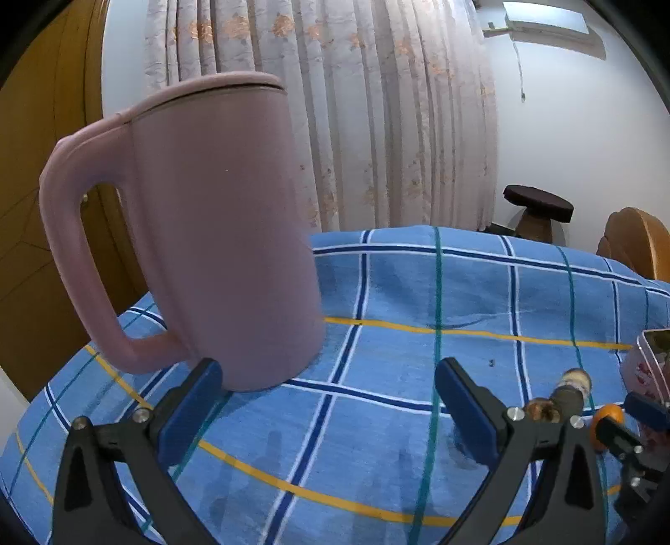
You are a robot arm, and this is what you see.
* **lens-to-blue plaid cloth at pixel <419, 294> distance (metres):** 0.230
* **the surface at <449, 405> ↔ the surface at <231, 246> distance (metres):** 0.133
* **the surface at <405, 326> vs the tall pink lidded jug at pixel <201, 234> nearer camera:** tall pink lidded jug at pixel <201, 234>
* **deeper of the surface at <374, 160> and the surface at <143, 120>:** surface at <374, 160>
* **the surface at <231, 246> depth (metres):** 0.133
* **the blue plaid cloth at pixel <419, 294> to the tall pink lidded jug at pixel <201, 234> dist (metres):** 0.191
* **the surface at <201, 367> vs the surface at <482, 205> nearer camera:** surface at <201, 367>
* **the surface at <449, 405> z distance from camera (metres):** 0.089
